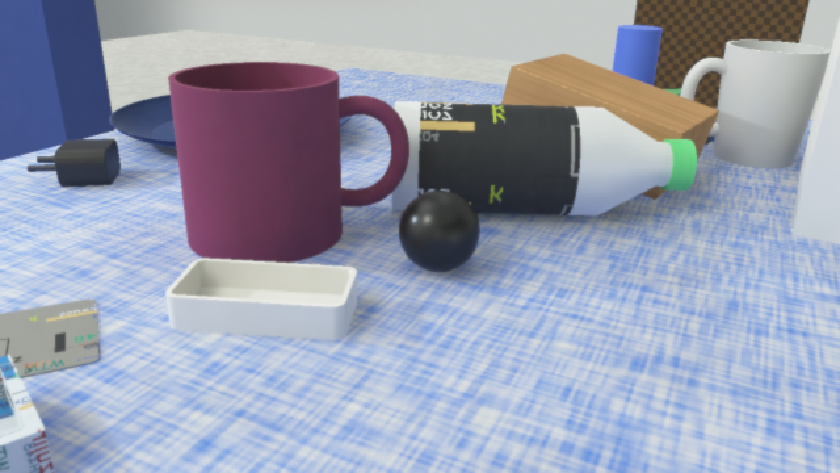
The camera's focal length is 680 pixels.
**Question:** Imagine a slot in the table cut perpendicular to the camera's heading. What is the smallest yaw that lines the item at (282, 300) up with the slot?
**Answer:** 5°

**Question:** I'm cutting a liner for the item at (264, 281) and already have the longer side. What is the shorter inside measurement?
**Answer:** 3.3 cm

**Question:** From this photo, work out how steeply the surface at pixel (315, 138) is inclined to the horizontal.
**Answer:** 90°

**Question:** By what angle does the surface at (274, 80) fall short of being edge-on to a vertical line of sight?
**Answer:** 0°

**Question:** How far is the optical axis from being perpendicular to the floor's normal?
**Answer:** 23°

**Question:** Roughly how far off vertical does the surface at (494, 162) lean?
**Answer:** 13°

